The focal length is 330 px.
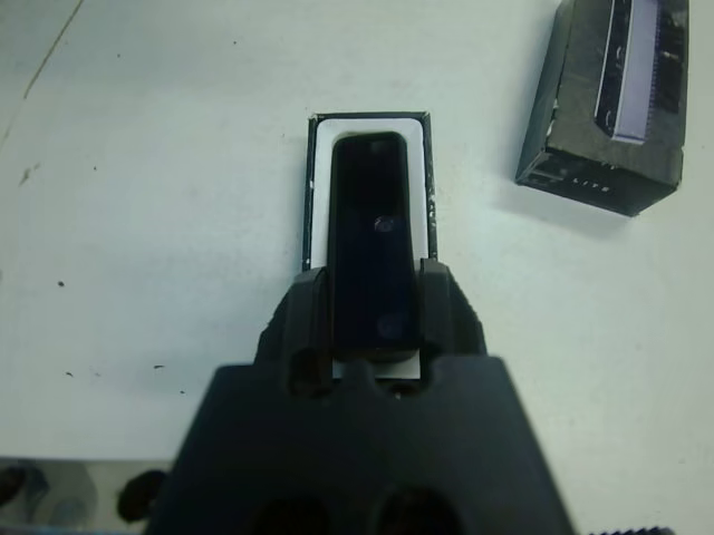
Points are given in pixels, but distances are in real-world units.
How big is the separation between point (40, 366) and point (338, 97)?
179 millimetres

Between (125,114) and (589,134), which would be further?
(125,114)

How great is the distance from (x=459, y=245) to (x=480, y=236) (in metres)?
0.01

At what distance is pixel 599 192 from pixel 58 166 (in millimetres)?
249

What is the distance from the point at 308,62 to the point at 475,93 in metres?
0.09

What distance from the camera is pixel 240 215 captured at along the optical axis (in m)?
0.15

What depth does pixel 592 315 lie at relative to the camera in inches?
5.31

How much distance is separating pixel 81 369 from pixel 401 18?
0.734 ft

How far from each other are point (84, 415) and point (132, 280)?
0.06 m

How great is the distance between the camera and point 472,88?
160mm

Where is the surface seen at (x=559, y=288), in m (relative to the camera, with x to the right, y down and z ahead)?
(0.080, 0.001, 0.138)

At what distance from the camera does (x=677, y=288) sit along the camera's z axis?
5.38 inches

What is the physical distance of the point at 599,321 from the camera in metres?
0.13

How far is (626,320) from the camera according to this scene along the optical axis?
0.13 meters

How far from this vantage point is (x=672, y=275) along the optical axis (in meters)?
0.14

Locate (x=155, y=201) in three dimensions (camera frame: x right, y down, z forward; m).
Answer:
(-0.100, -0.040, 0.156)

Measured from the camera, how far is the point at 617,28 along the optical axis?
0.436 feet

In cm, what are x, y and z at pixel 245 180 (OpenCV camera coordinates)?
(-5.7, -5.0, 15.5)

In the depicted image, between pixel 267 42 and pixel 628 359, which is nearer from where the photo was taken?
pixel 628 359

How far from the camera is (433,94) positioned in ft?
0.53
